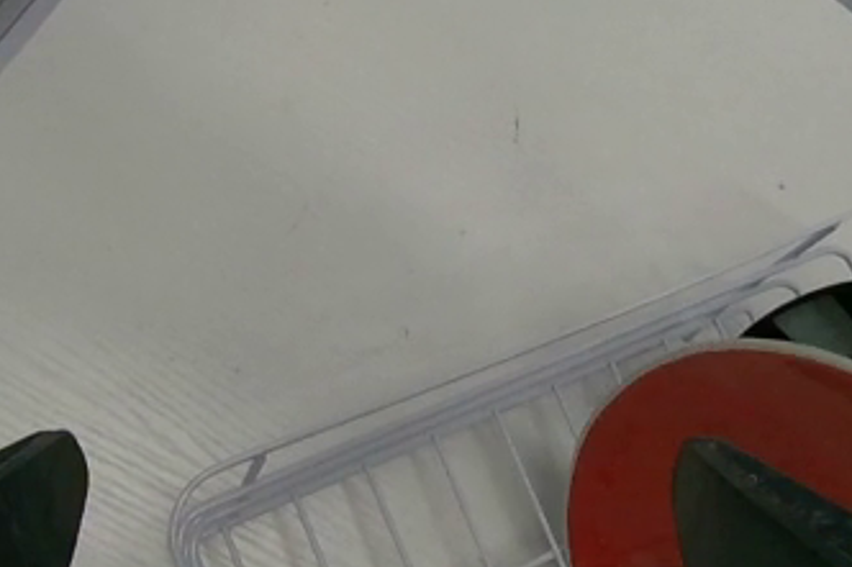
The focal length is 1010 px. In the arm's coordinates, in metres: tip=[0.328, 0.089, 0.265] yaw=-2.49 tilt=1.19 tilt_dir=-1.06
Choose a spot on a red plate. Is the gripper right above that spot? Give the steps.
Red plate: pixel (832, 424)
Spot straight below the gripper: (176, 557)
Error right in the image: about 0.150 m
Error up in the image: about 0.028 m
Image right, in the arm's axes = (cos(yaw), sin(yaw)) = (cos(-2.49), sin(-2.49)) = (-0.795, -0.606)
Image up, in the arm's axes = (-sin(yaw), cos(yaw)) = (0.606, -0.795)
Move = error right * image right + error up * image up = 0.150 * (-0.795, -0.606) + 0.028 * (0.606, -0.795) = (-0.102, -0.113) m
Goal = tip + move = (0.328, 0.089) + (-0.102, -0.113) = (0.226, -0.024) m
Length of the move = sqrt((-0.102)^2 + (-0.113)^2) = 0.152 m
Lined up (within 0.02 m)? 0.152 >= 0.02, so no
